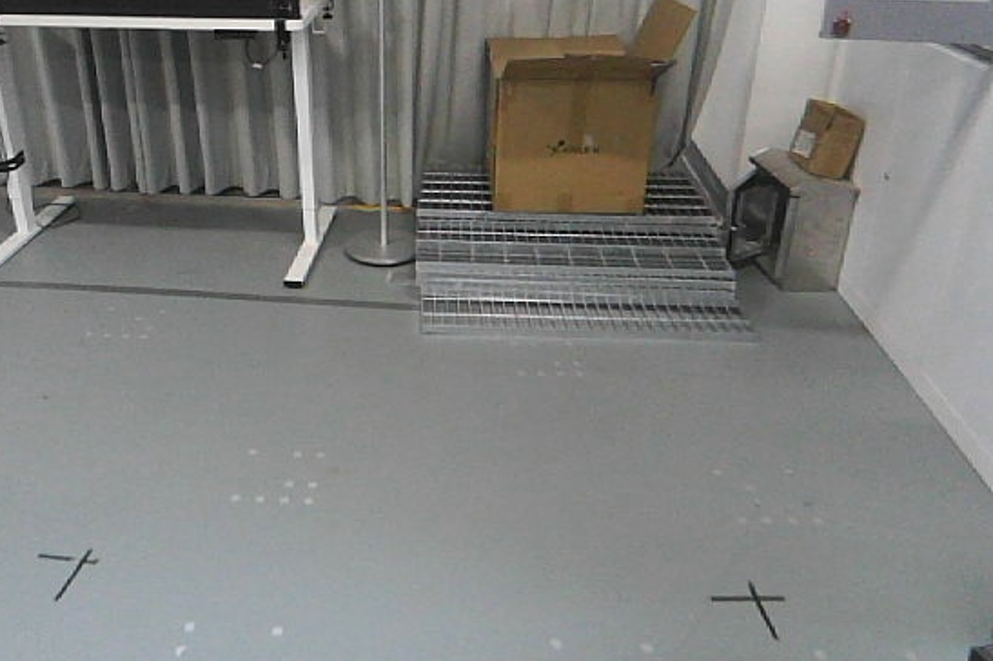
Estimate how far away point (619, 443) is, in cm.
215.4
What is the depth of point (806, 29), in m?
3.045
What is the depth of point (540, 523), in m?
1.923
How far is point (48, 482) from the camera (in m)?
2.067
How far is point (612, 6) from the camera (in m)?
3.191
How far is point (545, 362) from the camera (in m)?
2.466
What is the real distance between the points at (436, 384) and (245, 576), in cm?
79.6
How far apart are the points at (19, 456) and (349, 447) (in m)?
0.806
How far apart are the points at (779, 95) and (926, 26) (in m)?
1.219
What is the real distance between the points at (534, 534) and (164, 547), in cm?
78.2
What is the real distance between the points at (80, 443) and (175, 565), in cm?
50.8
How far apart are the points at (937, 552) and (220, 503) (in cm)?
149.7
